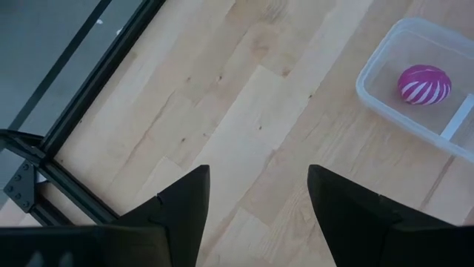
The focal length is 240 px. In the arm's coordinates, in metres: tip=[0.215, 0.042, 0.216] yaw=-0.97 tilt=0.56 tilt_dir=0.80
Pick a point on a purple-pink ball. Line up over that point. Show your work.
Purple-pink ball: at (424, 81)
Going straight down, the gripper lands at: (268, 182)
Gap right in the picture ≈ 0.184 m
Gap up in the picture ≈ 0.113 m
Picture right, in the arm's axes = (cos(yaw), sin(yaw)) = (cos(-0.97), sin(-0.97)) = (0.565, -0.825)
Picture up, in the arm's axes = (-sin(yaw), cos(yaw)) = (0.825, 0.565)
Move = gap right × picture right + gap up × picture up = 0.184 × (0.565, -0.825) + 0.113 × (0.825, 0.565) = (0.197, -0.088) m
Goal = tip + move = (0.215, 0.042) + (0.197, -0.088) = (0.412, -0.046) m
Length of the move = √(0.197² + (-0.088)²) = 0.216 m
Lined up to begin with (within 0.02 m)? 0.216 ≥ 0.02, so no
